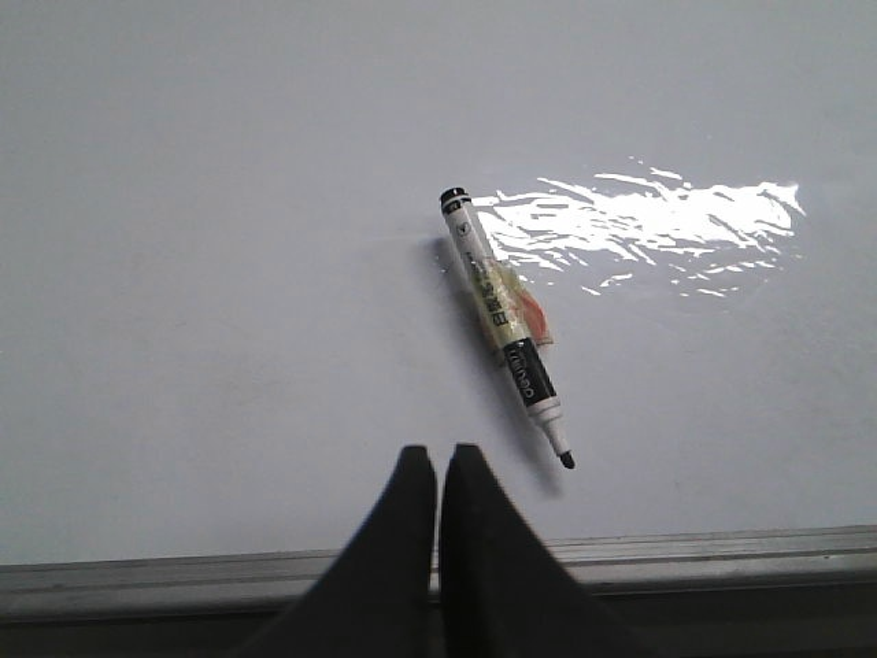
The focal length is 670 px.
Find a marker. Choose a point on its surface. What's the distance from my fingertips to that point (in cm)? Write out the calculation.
Where the fingertips would meet: pixel (437, 493), depth ≈ 11.6 cm
Marker: pixel (495, 300), depth ≈ 29.3 cm
Forward = object depth − fingertip depth = 29.3 − 11.6 = 17.7 cm
Right of the fingertips ≈ 2.5 cm
Down from the fingertips ≈ -3.3 cm
Distance = √(forward² + right² + down²) = √(17.7² + 2.5² + (-3.3)²) = 18.2 cm
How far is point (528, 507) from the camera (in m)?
0.287
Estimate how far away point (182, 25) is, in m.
0.379
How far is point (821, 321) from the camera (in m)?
0.327
